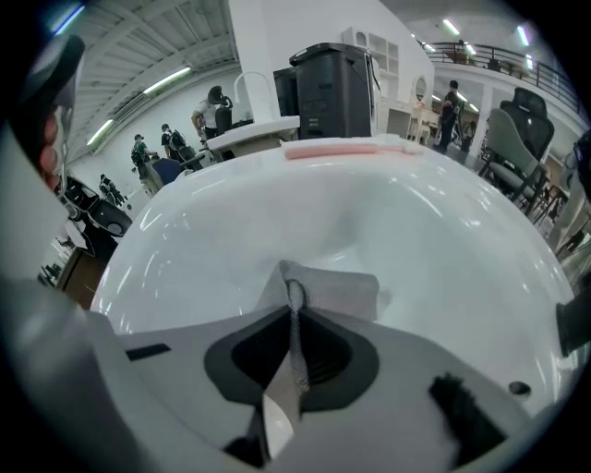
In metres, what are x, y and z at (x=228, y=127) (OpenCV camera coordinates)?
(-0.647, -1.028, 0.997)

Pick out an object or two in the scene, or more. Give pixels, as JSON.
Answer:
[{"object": "grey towel", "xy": [337, 289]}]

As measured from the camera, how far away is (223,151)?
59.7cm

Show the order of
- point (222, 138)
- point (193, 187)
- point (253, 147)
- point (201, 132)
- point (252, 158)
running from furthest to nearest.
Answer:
point (201, 132), point (253, 147), point (222, 138), point (252, 158), point (193, 187)

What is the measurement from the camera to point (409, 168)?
0.113 m

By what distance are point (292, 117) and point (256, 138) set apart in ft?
0.693

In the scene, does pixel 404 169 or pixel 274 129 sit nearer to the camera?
pixel 404 169

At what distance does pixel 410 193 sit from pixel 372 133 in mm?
1307

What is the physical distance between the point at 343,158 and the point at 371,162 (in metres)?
0.031

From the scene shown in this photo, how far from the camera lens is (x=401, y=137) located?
1761mm

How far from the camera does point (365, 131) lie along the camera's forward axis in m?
0.895

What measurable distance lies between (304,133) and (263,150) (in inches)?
25.17

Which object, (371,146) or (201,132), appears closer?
(371,146)

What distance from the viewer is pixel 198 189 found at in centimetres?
12.8

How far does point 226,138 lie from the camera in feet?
1.725

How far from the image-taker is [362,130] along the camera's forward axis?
2.891ft

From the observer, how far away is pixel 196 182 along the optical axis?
143 mm

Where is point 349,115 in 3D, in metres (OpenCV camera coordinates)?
(0.360, -0.879, 0.763)
